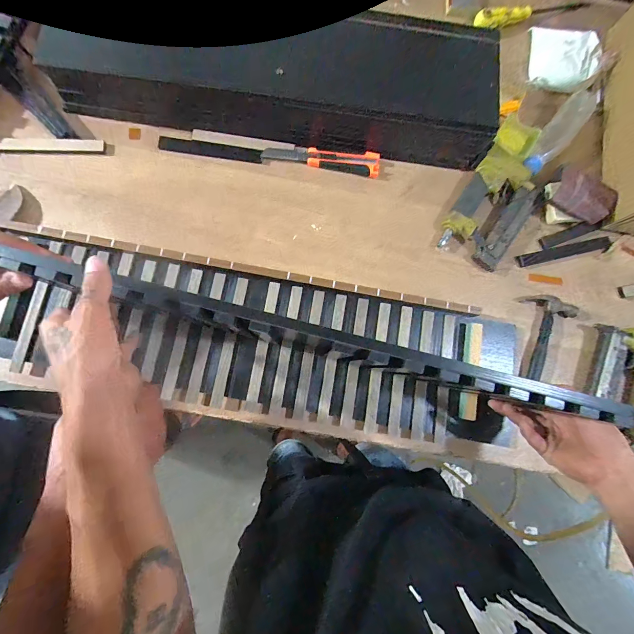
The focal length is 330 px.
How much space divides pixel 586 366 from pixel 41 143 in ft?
3.233

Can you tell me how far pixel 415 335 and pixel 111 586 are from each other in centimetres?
45.9

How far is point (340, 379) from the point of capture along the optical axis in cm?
51.1

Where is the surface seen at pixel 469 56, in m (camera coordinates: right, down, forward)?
(0.244, -0.419, 0.524)

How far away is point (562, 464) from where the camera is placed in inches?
15.91

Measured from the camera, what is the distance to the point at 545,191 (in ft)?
1.849

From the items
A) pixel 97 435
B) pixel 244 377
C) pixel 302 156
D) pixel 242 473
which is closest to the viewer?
pixel 97 435

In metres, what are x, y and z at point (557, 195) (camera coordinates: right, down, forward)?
(0.400, -0.202, 0.543)

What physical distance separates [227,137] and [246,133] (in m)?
0.034

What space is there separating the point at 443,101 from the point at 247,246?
41.1 centimetres

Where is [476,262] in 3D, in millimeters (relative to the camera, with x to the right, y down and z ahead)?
(275, -94, 566)

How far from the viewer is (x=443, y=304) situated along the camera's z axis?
0.524 m

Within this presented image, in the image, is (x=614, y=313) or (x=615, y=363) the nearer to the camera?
(x=615, y=363)

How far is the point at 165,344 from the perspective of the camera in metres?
0.500

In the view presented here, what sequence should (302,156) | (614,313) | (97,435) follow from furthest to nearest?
(614,313) > (302,156) > (97,435)

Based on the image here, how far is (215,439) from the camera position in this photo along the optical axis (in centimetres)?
129.9

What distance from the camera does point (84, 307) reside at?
267mm

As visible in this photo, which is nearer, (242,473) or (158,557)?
(158,557)

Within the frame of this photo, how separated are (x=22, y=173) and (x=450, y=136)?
705 mm

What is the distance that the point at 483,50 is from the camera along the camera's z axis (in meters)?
0.513

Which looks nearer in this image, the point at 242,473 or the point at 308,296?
the point at 308,296

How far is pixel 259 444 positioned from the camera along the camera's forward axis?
4.403ft

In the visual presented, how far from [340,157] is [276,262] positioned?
0.714 ft
